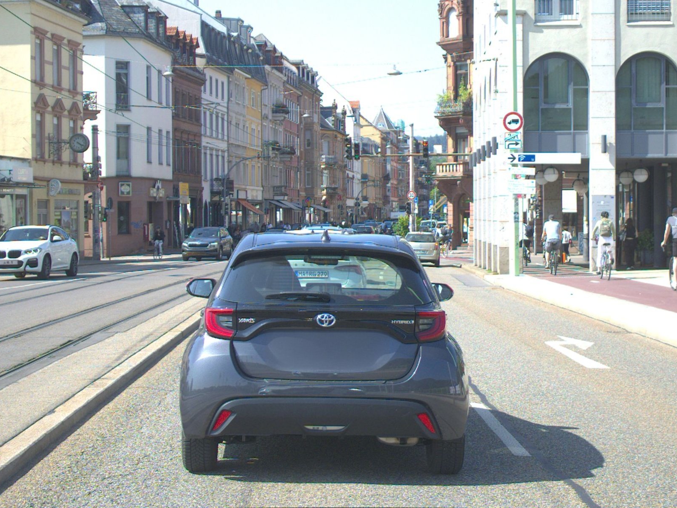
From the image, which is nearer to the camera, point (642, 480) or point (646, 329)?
point (642, 480)

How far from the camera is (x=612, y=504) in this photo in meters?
8.24

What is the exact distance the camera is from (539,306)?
28.2m

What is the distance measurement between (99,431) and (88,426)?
1.11 feet

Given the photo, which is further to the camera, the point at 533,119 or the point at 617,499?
the point at 533,119

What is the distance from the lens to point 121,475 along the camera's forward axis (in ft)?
29.3

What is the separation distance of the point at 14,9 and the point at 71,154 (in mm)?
7848

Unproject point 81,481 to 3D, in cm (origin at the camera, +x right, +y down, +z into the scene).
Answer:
(-153, 134, 863)

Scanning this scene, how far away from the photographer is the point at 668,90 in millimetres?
45114

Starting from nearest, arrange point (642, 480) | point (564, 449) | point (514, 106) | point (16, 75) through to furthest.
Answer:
point (642, 480) → point (564, 449) → point (514, 106) → point (16, 75)

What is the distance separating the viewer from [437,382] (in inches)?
328

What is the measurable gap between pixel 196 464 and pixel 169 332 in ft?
36.6

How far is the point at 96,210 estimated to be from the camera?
244 feet

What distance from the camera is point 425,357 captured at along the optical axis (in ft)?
27.4

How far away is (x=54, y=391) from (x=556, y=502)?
588 centimetres

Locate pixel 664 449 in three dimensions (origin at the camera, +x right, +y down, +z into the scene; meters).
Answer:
(2.32, 1.38, 10.32)

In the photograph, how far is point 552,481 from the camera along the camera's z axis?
878cm

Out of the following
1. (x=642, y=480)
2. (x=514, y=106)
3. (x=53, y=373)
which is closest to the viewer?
(x=642, y=480)

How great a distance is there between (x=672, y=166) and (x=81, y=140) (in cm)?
3255

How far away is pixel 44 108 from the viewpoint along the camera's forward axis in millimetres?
66640

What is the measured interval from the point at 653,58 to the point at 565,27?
2953 millimetres

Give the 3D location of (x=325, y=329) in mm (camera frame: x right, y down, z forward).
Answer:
(-76, 429, 8311)

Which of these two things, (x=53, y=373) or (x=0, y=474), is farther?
(x=53, y=373)
